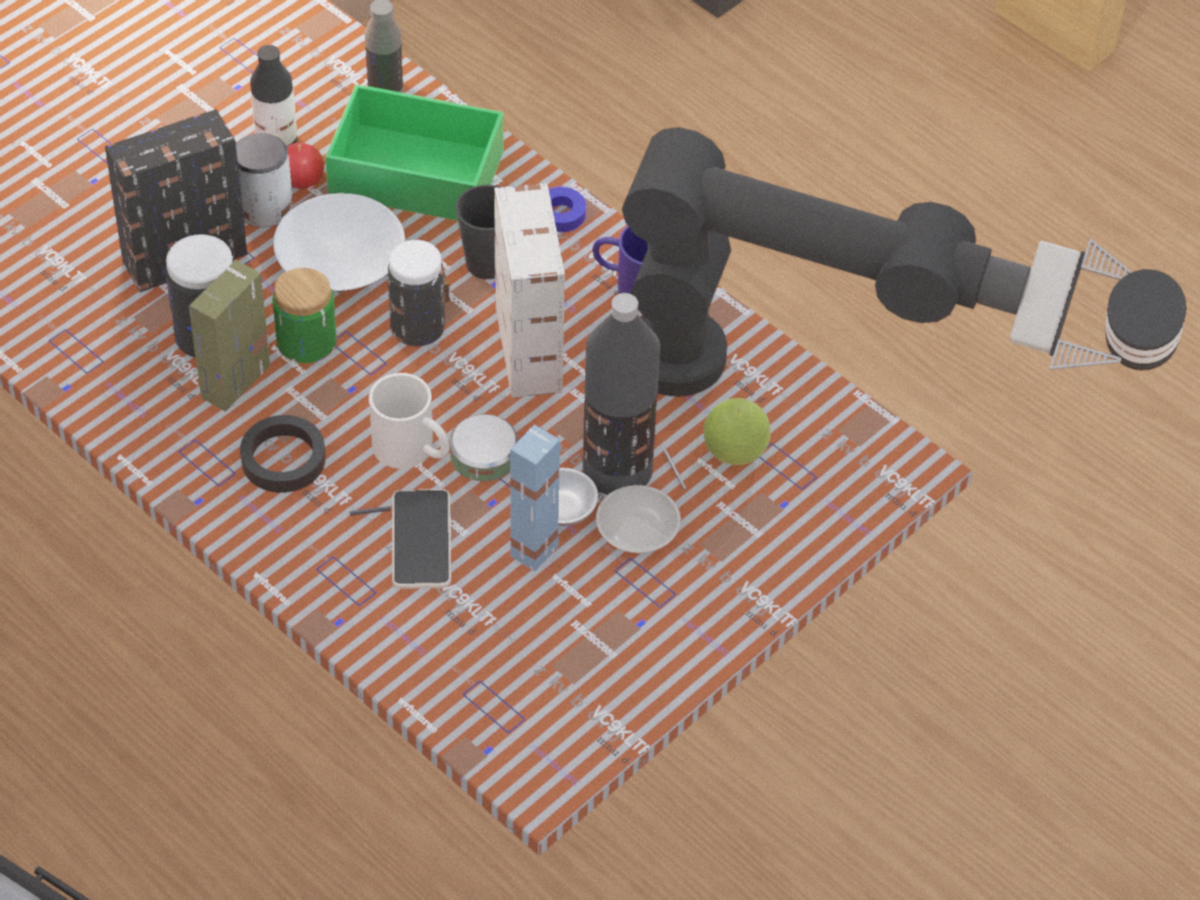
**How far into the scene is the spot at (801, 164), counting from the camera?**
5.24 metres

**Tell me the distance from the camera to the spot at (169, 408).**
3.73 metres

**Work out which of the spot at (554, 110) and the jar seen at (304, 315) is closer to the camera.**
the jar seen at (304, 315)

